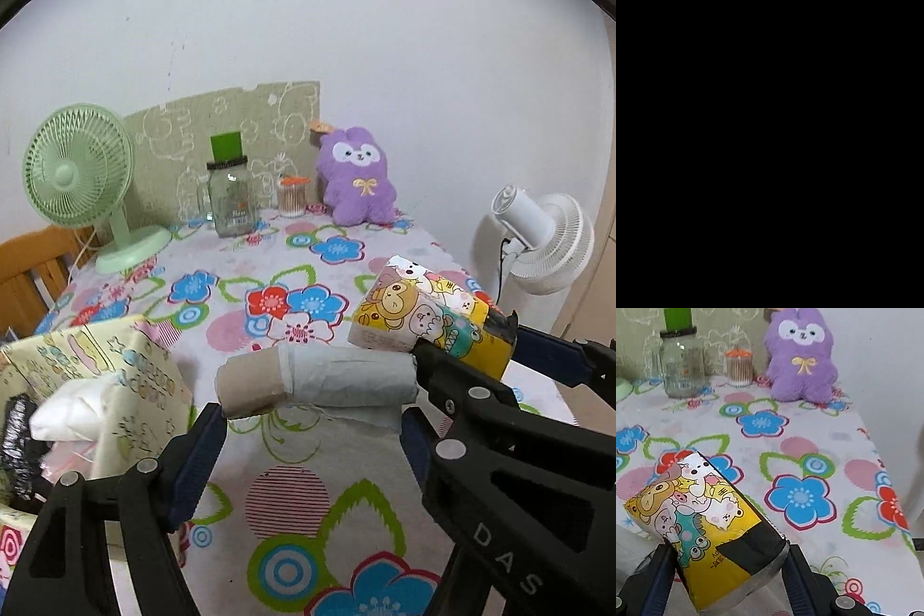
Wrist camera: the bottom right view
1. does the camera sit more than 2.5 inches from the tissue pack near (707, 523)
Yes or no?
yes
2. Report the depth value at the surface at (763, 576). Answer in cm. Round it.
approx. 10 centimetres
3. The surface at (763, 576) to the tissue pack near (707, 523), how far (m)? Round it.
approx. 0.03 metres
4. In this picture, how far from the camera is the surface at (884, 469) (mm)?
approx. 356 millimetres
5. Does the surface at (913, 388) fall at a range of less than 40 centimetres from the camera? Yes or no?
no
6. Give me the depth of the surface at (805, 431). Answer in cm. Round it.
approx. 42 centimetres
